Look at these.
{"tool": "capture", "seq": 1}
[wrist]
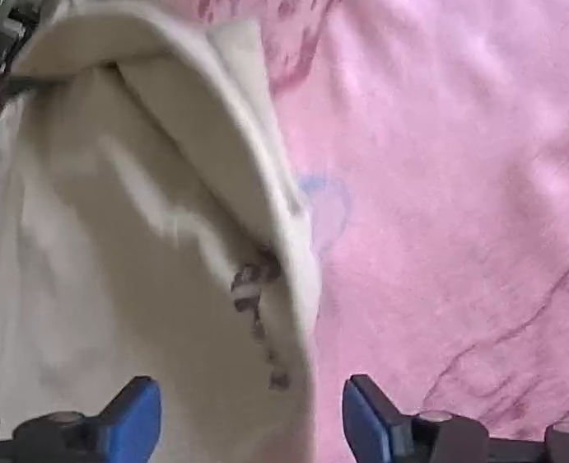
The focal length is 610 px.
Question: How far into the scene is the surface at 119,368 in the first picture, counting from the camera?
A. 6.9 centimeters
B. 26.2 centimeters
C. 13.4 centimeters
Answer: B

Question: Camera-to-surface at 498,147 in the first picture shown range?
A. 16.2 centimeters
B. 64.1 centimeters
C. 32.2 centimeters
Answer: A

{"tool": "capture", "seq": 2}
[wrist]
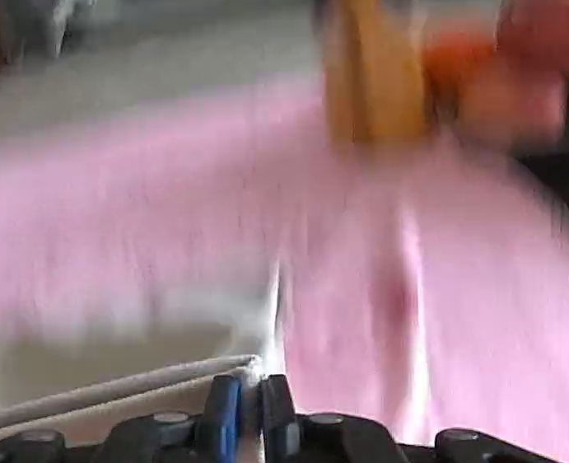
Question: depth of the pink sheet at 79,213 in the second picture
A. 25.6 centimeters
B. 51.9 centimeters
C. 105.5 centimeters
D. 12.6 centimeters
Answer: B

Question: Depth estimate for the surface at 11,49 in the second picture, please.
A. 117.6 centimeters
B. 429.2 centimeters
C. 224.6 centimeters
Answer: C

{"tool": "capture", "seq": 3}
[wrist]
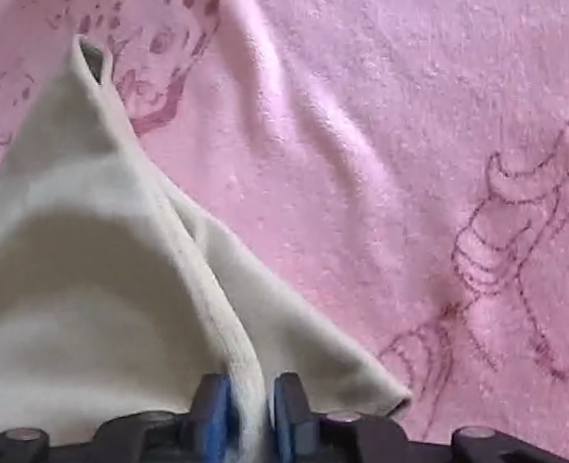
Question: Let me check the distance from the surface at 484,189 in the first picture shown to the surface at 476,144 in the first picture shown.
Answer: 1.4 centimeters

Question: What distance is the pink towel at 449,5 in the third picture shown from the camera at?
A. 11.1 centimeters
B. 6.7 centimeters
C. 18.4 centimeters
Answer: C

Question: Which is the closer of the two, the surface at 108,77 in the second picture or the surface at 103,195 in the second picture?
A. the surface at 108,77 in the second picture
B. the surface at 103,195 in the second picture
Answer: B

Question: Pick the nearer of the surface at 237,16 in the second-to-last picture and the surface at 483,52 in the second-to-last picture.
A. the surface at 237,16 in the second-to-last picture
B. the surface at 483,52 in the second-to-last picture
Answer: B

